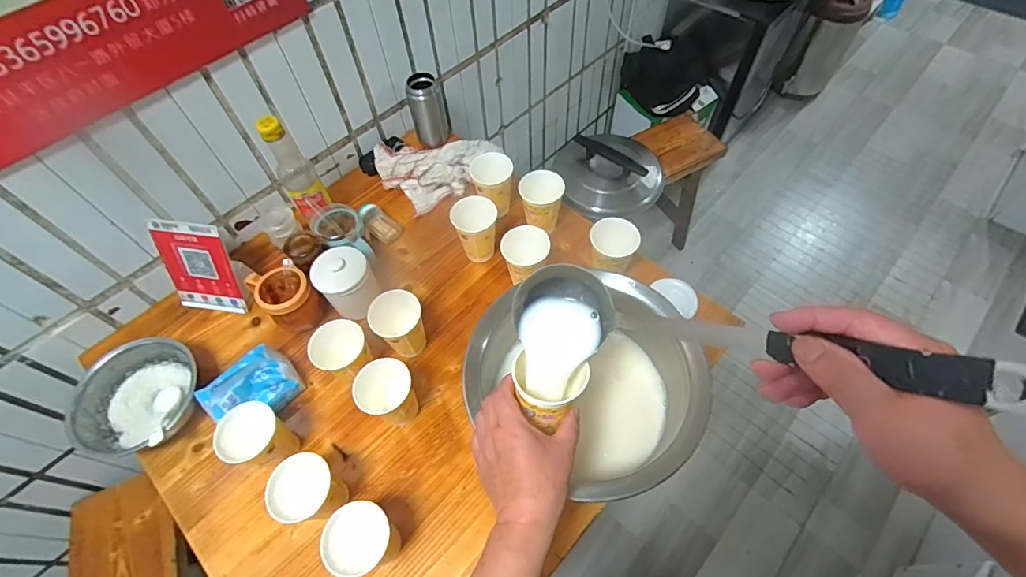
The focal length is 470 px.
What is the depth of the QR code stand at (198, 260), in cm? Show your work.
Opposite edges: (147, 222), (247, 311)
Actual span ≈ 22.5 cm
Apparent span = √((247 - 147)² + (311 - 222)²) = 134 px
Depth = focal length × actual span / apparent span = 470 × 22.5 / 134 = 78.9 cm
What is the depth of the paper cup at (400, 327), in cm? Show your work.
Opposite edges: (401, 289), (401, 356)
Actual span ≈ 10.6 cm
Apparent span = 356 - 289 = 67 px
Depth = focal length × actual span / apparent span = 470 × 10.6 / 67 = 74.4 cm
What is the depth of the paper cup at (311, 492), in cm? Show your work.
Opposite edges: (264, 492), (348, 492)
Actual span ≈ 11.0 cm
Apparent span = 348 - 264 = 84 px
Depth = focal length × actual span / apparent span = 470 × 11.0 / 84 = 61.5 cm
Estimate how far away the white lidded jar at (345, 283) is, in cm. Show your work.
Opposite edges: (314, 260), (366, 316)
Actual span ≈ 12.4 cm
Apparent span = √((366 - 314)² + (316 - 260)²) = 76 px
Depth = focal length × actual span / apparent span = 470 × 12.4 / 76 = 76.7 cm
